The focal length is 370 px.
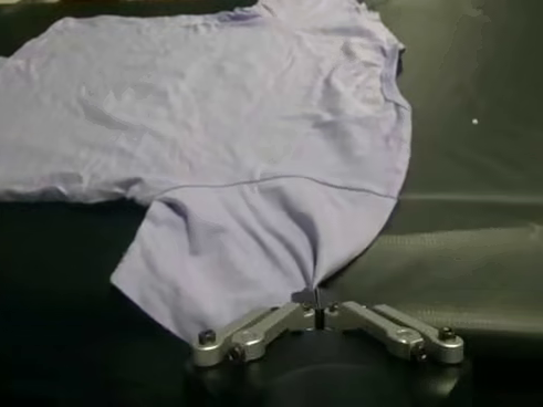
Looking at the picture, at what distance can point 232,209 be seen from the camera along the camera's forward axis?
28.4 centimetres

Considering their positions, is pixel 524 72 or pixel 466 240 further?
pixel 524 72

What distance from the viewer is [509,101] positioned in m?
0.352

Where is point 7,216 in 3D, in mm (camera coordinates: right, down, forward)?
(-230, 11, 332)

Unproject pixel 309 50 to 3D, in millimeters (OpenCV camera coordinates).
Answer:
(48, -193, 459)

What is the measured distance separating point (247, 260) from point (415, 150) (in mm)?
179

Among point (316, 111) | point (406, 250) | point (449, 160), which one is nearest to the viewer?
point (406, 250)

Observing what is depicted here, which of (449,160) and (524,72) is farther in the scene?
(524,72)

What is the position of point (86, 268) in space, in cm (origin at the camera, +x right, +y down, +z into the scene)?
(-13.9, 4.9, 28.2)

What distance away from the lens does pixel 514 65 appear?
39.6 centimetres

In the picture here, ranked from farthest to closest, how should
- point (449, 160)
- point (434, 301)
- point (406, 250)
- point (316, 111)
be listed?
point (316, 111) > point (449, 160) > point (406, 250) > point (434, 301)

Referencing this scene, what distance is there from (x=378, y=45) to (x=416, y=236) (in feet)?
0.948

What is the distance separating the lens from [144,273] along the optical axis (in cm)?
25.4

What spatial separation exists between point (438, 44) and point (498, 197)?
0.269 meters

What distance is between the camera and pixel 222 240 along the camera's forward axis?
0.264 m

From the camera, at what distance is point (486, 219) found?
0.843 feet

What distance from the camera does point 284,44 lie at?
47.6cm

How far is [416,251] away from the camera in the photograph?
0.813 feet

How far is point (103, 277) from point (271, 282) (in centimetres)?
12.5

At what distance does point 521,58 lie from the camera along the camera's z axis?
1.329ft

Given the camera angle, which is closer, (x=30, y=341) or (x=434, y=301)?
(x=434, y=301)

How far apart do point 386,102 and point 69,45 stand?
0.482 meters

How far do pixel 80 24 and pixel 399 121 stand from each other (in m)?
0.556
